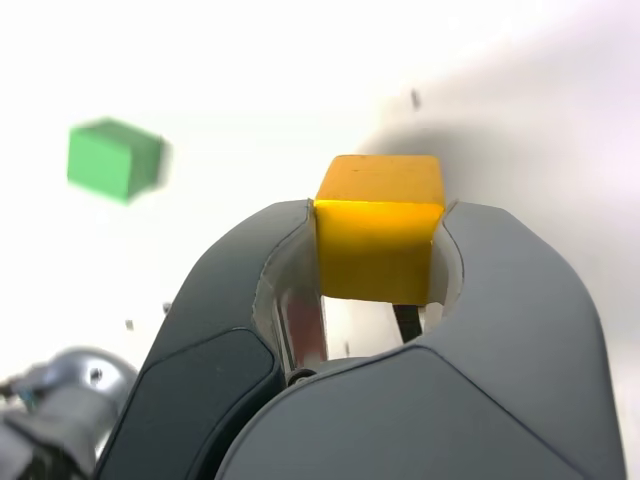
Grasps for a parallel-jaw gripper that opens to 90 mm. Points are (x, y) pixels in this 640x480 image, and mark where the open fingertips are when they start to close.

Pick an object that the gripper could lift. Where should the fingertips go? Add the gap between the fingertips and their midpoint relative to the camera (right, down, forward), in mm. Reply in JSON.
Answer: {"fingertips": [[90, 90], [163, 208]], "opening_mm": 88, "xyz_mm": [-129, -60, 266]}

